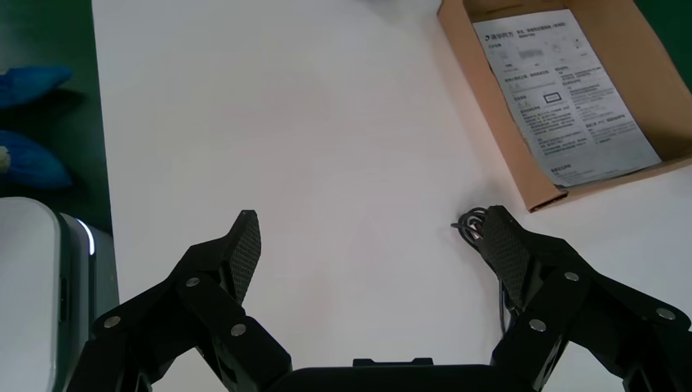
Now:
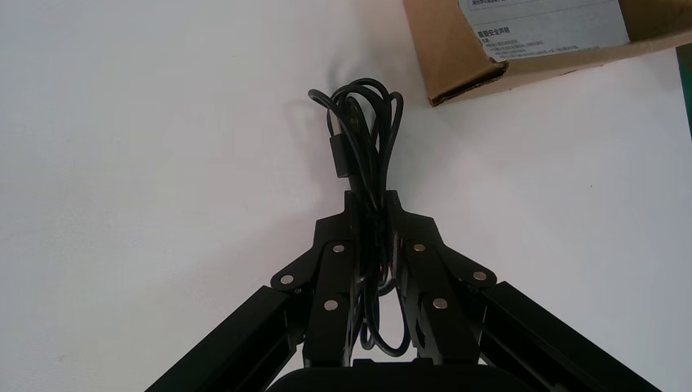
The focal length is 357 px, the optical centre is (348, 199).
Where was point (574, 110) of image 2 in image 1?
[630, 209]
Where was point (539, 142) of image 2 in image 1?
[608, 231]
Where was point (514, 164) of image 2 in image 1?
[591, 246]
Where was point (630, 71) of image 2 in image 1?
[672, 178]
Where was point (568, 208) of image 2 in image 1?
[644, 276]
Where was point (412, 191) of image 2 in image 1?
hidden
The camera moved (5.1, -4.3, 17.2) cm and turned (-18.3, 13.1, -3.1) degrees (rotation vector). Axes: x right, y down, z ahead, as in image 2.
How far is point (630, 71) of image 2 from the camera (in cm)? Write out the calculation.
Same point in image 1: (672, 178)
Lens distortion: small
With the camera's turn undone = (672, 178) rotated by (18.3, -13.1, 3.1) degrees = (564, 85)
Parallax in x = 564 - 630 = -66 px
Pixels from centre = 564 - 348 = 216 px
Depth = (focal length * move right - pixels from centre * move ahead) / parallax = (357 * 5.1 - 216 * 17.2) / (-66) = (1820.7 - 3715.2) / (-66) = -1894.5 / (-66) = 28.7 cm
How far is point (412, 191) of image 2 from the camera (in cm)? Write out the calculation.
Same point in image 1: hidden, so can't triangulate
Depth by eye ≈ 20.7 cm
